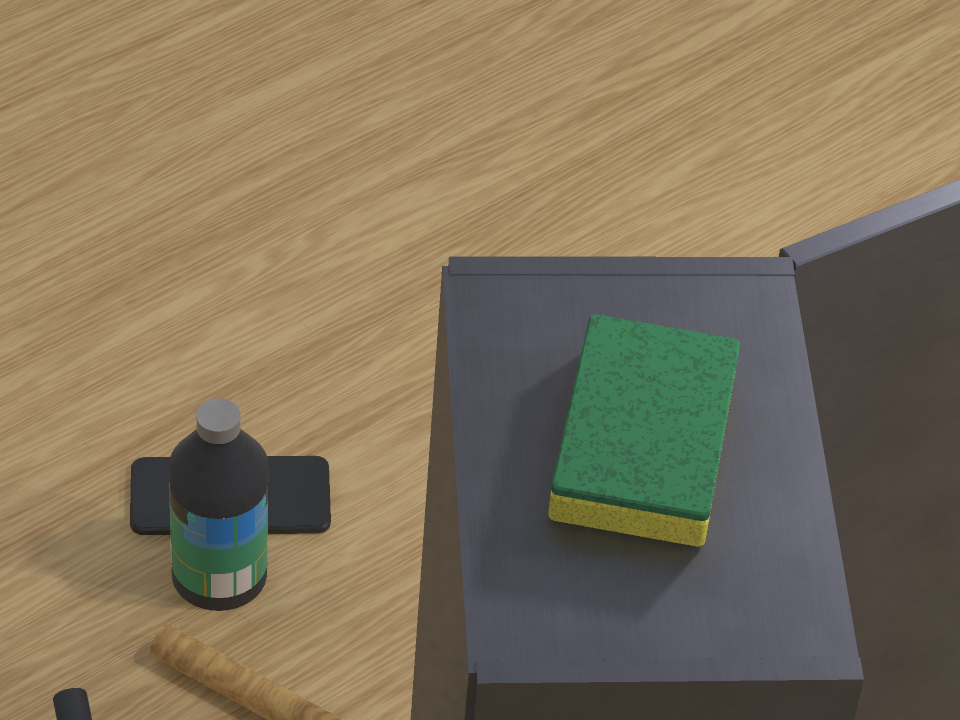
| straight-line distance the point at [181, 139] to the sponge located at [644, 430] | 1.18 meters |
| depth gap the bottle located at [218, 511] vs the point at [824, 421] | 0.49 meters |
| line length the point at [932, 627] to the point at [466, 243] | 0.71 meters |
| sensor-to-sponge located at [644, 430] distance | 1.42 meters |
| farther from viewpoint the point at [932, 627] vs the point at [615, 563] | the point at [932, 627] |
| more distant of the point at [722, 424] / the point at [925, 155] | the point at [925, 155] |
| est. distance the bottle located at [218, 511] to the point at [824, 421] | 0.61 meters |
